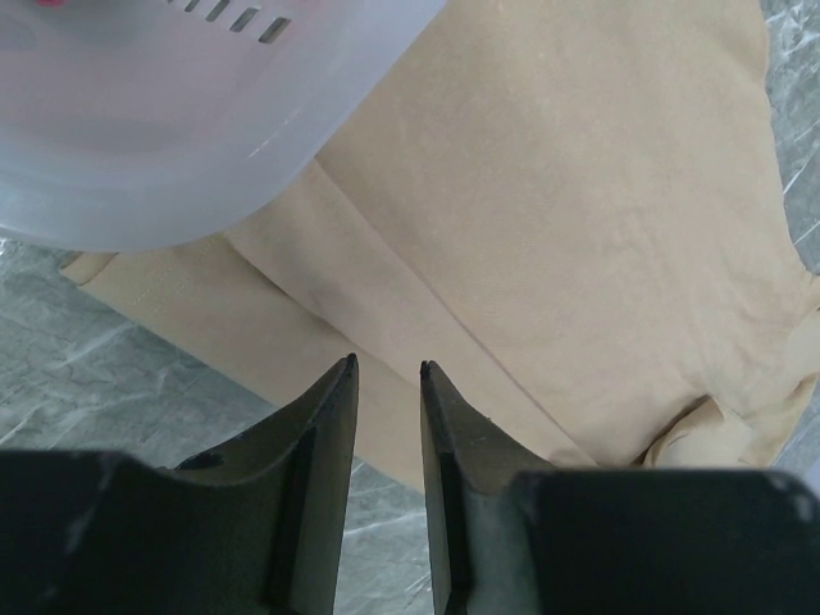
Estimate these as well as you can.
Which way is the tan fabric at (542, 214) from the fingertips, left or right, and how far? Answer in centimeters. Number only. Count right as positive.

7.5

